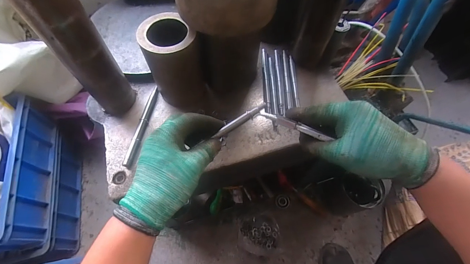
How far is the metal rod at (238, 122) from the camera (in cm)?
30.6
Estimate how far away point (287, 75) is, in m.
0.46
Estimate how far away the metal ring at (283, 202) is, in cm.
78.0
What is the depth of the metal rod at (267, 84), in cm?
46.7
